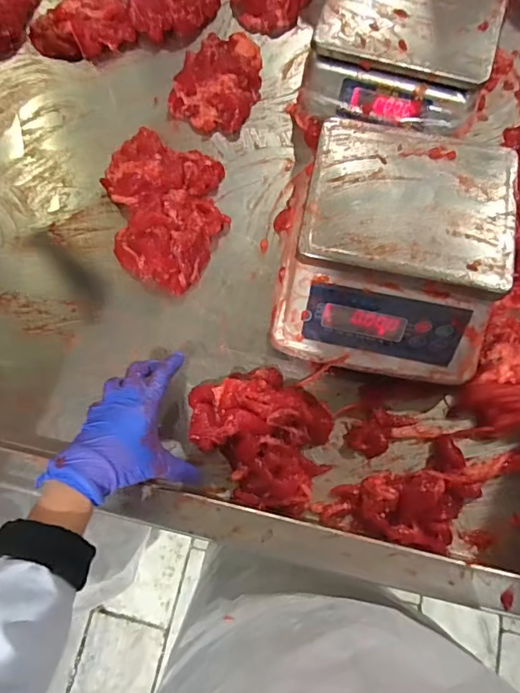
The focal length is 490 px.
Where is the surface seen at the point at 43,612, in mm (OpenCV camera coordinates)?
(-153, 188, 343)

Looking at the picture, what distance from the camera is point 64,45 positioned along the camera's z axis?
0.737m

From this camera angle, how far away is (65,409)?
0.561 metres

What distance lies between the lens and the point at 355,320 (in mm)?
521

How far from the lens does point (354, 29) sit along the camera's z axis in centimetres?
61.2

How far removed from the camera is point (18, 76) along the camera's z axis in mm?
737

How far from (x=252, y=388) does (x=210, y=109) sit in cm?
41.9

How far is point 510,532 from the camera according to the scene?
52.5 cm

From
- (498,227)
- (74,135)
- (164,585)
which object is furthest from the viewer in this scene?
(164,585)

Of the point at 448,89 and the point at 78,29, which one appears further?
the point at 78,29

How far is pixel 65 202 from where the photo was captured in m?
0.668

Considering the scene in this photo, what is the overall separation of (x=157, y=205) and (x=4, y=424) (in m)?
0.320

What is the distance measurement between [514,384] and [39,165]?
68.2 cm

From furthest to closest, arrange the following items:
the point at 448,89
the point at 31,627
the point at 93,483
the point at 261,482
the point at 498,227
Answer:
the point at 448,89, the point at 261,482, the point at 498,227, the point at 93,483, the point at 31,627

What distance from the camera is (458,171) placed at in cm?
49.9

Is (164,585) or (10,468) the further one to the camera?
(164,585)

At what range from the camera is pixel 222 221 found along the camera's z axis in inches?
25.04

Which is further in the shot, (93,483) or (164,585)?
(164,585)

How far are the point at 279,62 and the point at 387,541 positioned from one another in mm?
689

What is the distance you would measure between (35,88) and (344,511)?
0.743m

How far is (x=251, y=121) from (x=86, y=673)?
1302mm

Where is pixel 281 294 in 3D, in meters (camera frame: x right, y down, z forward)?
(0.024, -0.059, 0.546)

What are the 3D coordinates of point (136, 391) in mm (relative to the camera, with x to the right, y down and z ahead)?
(-122, 45, 481)
